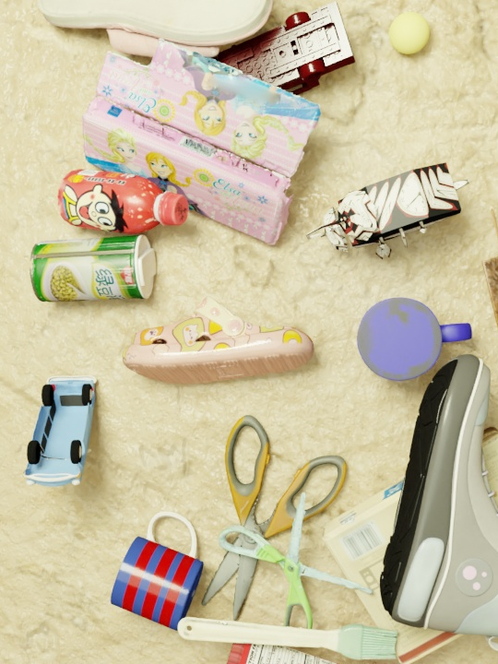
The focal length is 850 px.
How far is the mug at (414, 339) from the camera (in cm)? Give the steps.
Edges: (356, 337), (471, 337)
Actual size ≈ 11.3 cm
Size in the image = 471 - 356 = 115 px
Distance = focal length · actual size / size in the image = 850 · 11.3 / 115 = 83.5 cm
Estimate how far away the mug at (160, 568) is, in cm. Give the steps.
Edges: (184, 517), (142, 617)
Actual size ≈ 11.5 cm
Size in the image = √((184 - 142)² + (617 - 517)²) = 108 px
Distance = focal length · actual size / size in the image = 850 · 11.5 / 108 = 90.5 cm
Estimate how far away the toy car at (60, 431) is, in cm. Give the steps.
Edges: (71, 376), (51, 486)
Actual size ≈ 11.6 cm
Size in the image = √((71 - 51)² + (486 - 376)²) = 112 px
Distance = focal length · actual size / size in the image = 850 · 11.6 / 112 = 88.0 cm
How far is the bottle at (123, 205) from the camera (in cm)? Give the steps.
Edges: (57, 195), (188, 210)
Actual size ≈ 13.7 cm
Size in the image = √((188 - 57)² + (210 - 195)²) = 132 px
Distance = focal length · actual size / size in the image = 850 · 13.7 / 132 = 88.2 cm
